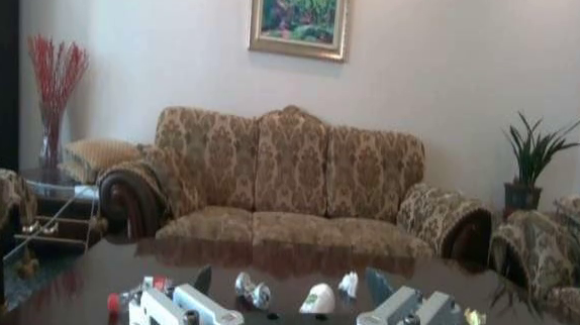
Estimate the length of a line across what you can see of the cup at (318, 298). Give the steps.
Physical span ≈ 8.2 cm
Endpoints: (305, 298), (334, 298)
Span in pixels = 334 - 305 = 29 px
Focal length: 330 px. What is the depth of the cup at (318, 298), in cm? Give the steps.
Distance from the camera = focal length × physical span / span in pixels = 330 × 8.2 / 29 = 93.3 cm
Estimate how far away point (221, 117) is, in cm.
254.8
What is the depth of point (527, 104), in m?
3.003
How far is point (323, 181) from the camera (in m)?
2.562
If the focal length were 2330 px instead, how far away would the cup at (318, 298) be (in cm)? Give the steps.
Distance from the camera = focal length × physical span / span in pixels = 2330 × 8.2 / 29 = 658.8 cm
